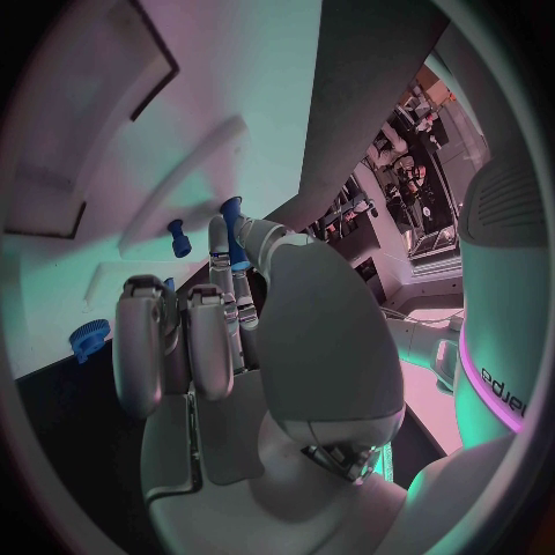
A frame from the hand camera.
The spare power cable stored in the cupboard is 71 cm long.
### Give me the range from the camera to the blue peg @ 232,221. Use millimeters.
118 millimeters

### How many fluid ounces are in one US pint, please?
16 US fluid ounces

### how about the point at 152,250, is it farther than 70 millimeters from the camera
yep

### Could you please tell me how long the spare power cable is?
71 cm

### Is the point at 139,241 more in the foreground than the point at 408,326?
yep

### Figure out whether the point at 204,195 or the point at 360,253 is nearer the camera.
the point at 204,195

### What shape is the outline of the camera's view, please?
It is roughly circular, with dark corners around it.

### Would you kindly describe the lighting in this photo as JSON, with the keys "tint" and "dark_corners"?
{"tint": "pink and green", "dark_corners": true}

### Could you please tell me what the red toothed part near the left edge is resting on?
The toothed part near the left edge is actually blue, and it appears to be on the pale work surface, near its edge.

